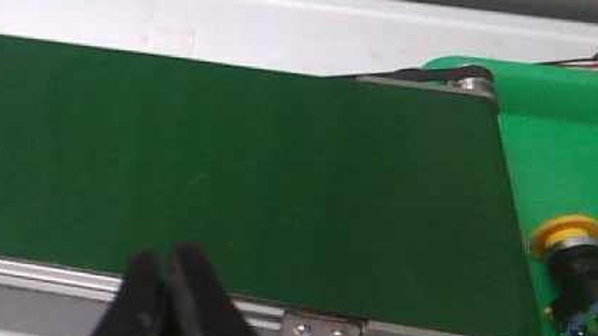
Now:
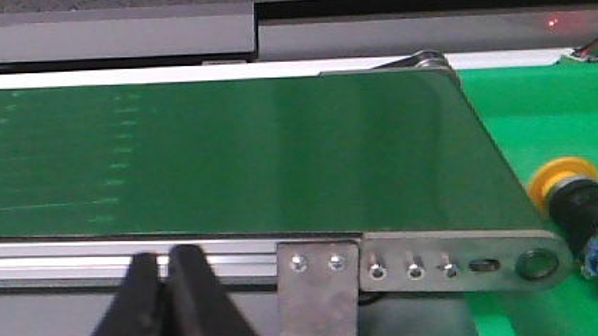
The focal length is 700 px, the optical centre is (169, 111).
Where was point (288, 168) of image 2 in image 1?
[310, 214]
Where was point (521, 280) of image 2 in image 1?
out of view
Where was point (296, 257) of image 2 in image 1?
[301, 326]
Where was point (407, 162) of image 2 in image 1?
[426, 229]
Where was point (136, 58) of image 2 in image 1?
out of view
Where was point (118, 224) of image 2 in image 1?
hidden
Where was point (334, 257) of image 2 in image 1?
[337, 332]
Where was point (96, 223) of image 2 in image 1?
[119, 254]
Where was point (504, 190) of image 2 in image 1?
[510, 286]
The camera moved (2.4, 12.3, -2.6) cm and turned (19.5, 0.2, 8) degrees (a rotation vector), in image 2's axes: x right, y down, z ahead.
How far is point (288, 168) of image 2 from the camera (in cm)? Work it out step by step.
Same point in image 1: (310, 214)
Lens distortion: small
Corrected for the turn = (310, 214) rotated by (-19.5, -0.2, -8) degrees = (356, 456)
Disparity in y = 456 - 168 = 288 px
Pixels from centre = 456 - 111 = 345 px
Depth = (focal length * move down - pixels from centre * move ahead) / disparity = (700 * 12.3 - 345 * (-2.6)) / 288 = (8610 - (-897)) / 288 = 9507 / 288 = 33.0 cm
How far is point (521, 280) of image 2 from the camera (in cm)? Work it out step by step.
Same point in image 1: out of view, so can't triangulate
Depth by eye ≈ 28.1 cm
